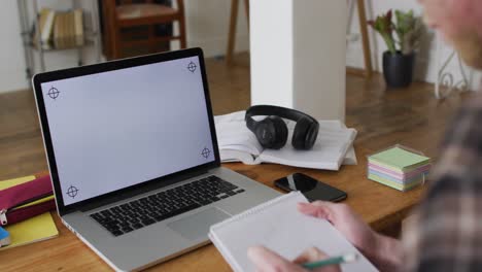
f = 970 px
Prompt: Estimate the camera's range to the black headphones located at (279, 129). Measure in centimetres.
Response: 191.0 centimetres

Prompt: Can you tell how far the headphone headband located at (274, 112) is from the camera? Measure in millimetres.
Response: 1994 millimetres

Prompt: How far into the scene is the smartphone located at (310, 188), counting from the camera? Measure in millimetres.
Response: 1782 millimetres

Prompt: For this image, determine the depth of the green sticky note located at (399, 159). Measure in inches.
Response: 71.5 inches

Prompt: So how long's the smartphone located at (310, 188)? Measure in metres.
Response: 0.135 metres

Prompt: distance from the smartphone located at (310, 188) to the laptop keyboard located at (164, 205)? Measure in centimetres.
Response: 27.6 centimetres

